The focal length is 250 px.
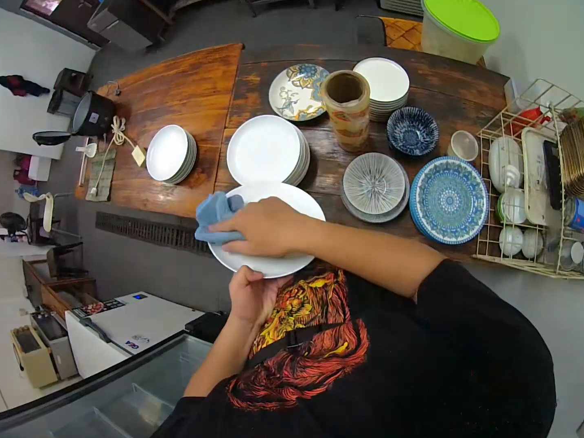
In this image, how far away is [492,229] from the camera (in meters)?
0.633

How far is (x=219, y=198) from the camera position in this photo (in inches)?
17.30

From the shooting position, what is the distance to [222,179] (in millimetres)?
870

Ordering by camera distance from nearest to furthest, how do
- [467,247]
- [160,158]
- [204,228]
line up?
[204,228] < [467,247] < [160,158]

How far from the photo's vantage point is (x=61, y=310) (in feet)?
4.539

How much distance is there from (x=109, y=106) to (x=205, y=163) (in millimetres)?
826

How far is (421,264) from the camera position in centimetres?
32.9

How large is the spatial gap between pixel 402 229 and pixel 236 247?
20.96 inches

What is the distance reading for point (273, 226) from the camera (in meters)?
0.367

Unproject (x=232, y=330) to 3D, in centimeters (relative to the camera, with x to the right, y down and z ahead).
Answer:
(-9.7, 18.1, 37.3)

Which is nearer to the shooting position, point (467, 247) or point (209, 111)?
point (467, 247)

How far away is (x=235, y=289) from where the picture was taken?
36.6 centimetres

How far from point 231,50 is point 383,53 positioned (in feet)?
2.057

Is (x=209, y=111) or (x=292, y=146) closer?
(x=292, y=146)

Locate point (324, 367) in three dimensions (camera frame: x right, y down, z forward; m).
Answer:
(0.033, 0.148, 0.218)

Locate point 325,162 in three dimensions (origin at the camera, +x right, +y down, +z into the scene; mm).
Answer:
(108, -182, 790)

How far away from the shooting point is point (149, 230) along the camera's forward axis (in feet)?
6.048

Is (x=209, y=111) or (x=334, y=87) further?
(x=209, y=111)

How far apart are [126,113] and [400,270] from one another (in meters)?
1.412

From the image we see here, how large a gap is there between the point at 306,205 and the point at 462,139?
1.667ft

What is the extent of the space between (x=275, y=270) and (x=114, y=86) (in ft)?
5.151

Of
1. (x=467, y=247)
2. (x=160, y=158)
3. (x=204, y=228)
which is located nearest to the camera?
(x=204, y=228)

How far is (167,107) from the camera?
957mm
